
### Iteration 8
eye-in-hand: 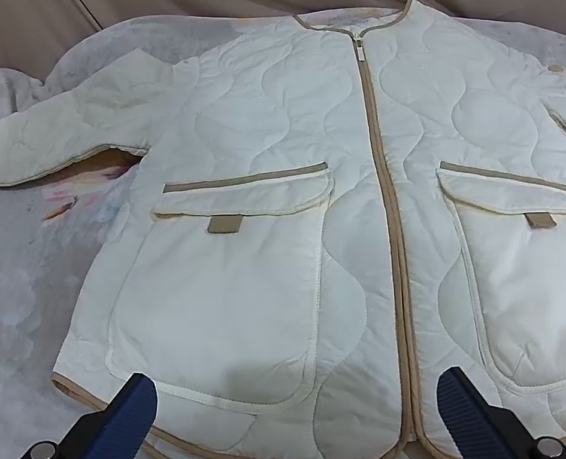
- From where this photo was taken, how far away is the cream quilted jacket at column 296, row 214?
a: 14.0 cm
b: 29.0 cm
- b
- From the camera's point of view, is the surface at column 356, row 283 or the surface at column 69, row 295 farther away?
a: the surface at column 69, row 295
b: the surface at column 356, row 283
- a

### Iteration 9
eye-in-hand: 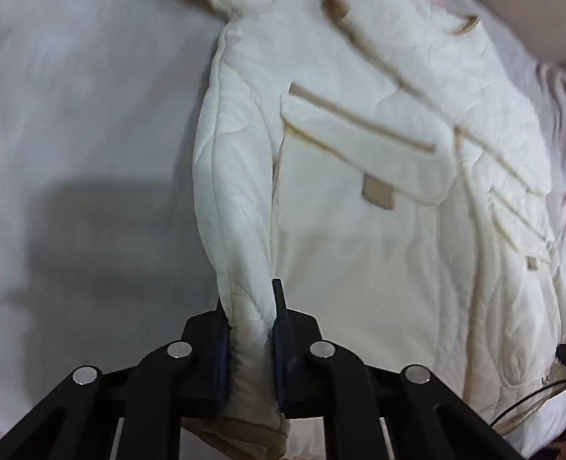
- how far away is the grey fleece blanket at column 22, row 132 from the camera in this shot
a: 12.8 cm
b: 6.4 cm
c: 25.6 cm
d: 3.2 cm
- a
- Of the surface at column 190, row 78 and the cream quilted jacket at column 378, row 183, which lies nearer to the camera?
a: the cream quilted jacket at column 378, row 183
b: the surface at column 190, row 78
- b
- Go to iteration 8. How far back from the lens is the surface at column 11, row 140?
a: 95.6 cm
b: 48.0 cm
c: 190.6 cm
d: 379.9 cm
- b
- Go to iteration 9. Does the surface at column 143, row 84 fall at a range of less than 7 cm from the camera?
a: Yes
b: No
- b

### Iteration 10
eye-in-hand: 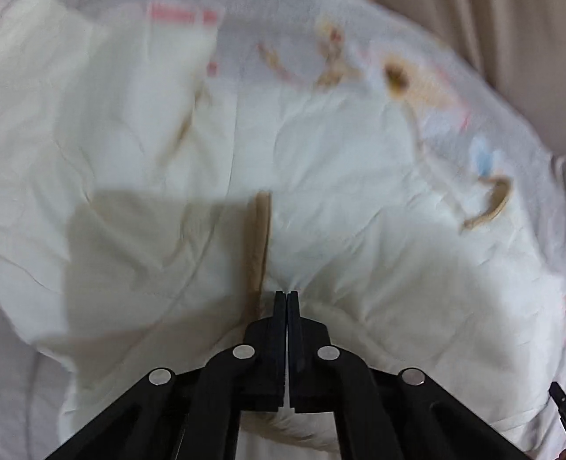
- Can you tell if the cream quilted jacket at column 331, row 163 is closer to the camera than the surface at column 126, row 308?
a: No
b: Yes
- a
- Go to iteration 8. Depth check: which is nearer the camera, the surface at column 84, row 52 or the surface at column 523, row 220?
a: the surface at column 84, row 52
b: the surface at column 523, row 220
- b
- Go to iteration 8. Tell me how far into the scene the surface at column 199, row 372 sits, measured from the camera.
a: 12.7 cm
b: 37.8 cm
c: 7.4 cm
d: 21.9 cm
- d
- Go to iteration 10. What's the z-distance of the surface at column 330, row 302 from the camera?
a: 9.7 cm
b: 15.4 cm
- b
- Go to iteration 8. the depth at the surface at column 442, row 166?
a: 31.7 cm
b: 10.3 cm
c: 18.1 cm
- a
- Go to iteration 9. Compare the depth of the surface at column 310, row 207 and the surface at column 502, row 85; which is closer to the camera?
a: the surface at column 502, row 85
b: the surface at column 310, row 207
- b
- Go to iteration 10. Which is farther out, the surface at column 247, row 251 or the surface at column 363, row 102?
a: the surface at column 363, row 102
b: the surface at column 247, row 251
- a
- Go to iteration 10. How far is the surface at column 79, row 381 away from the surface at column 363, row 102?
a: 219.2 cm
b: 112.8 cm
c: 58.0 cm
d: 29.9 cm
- d
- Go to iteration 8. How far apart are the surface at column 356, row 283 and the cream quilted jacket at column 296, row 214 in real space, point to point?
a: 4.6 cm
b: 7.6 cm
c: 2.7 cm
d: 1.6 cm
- b
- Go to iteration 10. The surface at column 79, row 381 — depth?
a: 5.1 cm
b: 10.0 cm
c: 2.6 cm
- b
